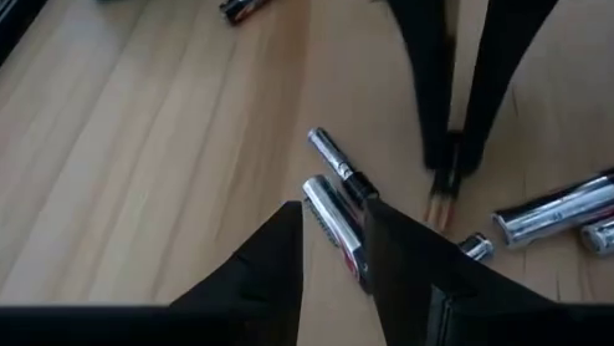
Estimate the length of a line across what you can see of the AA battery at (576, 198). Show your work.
True span ≈ 1.2 cm
Edges: (571, 185), (585, 223)
Span in pixels = √((585 − 571)² + (223 − 185)²) = 40 px
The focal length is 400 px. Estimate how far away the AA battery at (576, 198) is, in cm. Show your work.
Depth = focal length × true span ÷ span in pixels = 400 × 1.2 ÷ 40 = 12.0 cm
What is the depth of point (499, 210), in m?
0.137
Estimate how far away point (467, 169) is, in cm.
15.4
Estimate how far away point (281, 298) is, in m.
0.065
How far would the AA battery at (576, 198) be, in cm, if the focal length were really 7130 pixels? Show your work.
Depth = focal length × true span ÷ span in pixels = 7130 × 1.2 ÷ 40 = 213.9 cm
